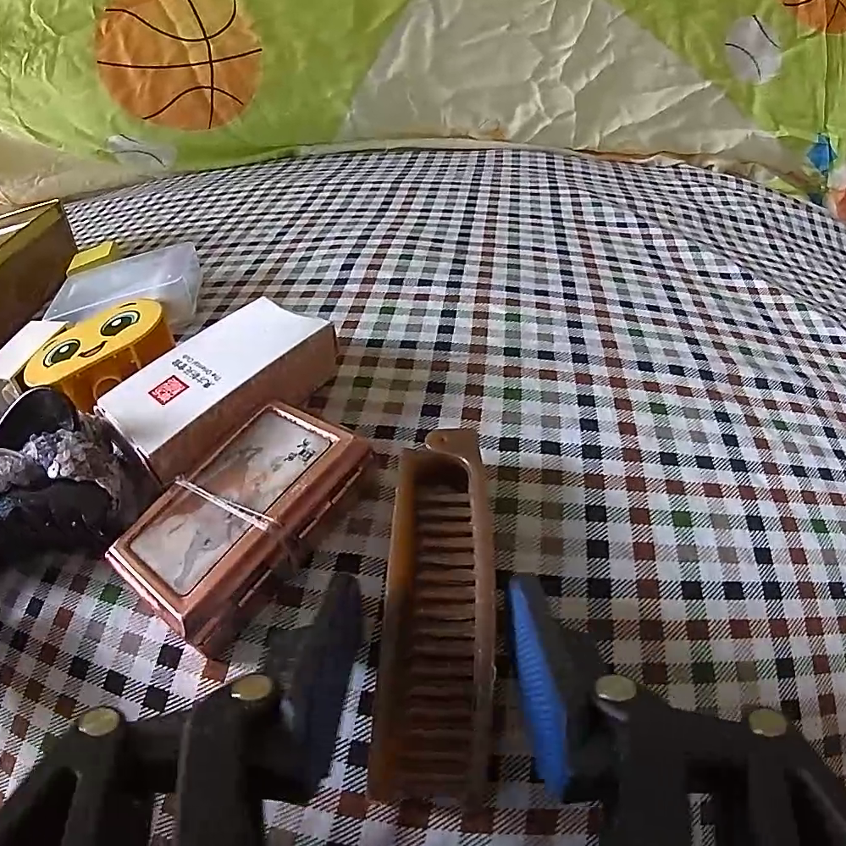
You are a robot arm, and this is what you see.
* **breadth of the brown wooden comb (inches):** 0.9
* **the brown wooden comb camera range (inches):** 4.8
